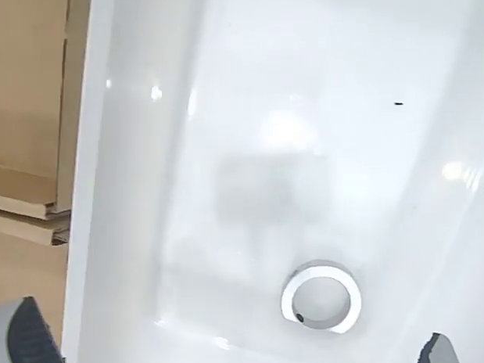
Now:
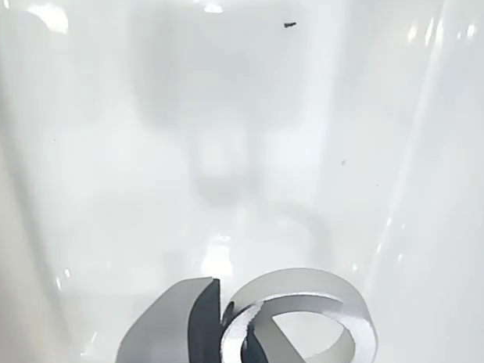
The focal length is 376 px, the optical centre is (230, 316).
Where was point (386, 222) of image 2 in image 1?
[438, 262]
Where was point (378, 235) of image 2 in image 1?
[430, 272]
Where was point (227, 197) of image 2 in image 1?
[322, 214]
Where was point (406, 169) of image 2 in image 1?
[460, 223]
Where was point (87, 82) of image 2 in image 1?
[248, 109]
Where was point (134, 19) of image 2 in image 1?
[295, 77]
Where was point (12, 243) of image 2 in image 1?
[144, 211]
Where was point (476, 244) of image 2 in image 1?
out of view
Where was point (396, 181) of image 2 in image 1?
[451, 230]
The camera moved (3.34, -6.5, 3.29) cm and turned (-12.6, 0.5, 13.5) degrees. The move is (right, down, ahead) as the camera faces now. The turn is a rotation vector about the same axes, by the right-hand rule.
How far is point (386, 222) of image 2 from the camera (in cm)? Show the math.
In image 1: (438, 262)
Lens distortion: small
Without the rotation = (438, 262) rotated by (12.6, -0.5, -13.5) degrees = (419, 123)
Parallax in y = 123 - 222 = -99 px
Pixels from centre = 123 - 316 = -193 px
Depth = (focal length * move down - pixels from centre * move ahead) / parallax = (376 * (-6.5) - (-193) * 3.29) / (-99) = (-2444 - (-634.97)) / (-99) = -1809.03 / (-99) = 18.3 cm
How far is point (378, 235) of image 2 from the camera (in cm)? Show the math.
In image 1: (430, 272)
Lens distortion: small
Without the rotation = (430, 272) rotated by (12.6, -0.5, -13.5) degrees = (412, 136)
Parallax in y = 136 - 235 = -99 px
Pixels from centre = 136 - 316 = -180 px
Depth = (focal length * move down - pixels from centre * move ahead) / parallax = (376 * (-6.5) - (-180) * 3.29) / (-99) = (-2444 - (-592.2)) / (-99) = -1851.8 / (-99) = 18.7 cm
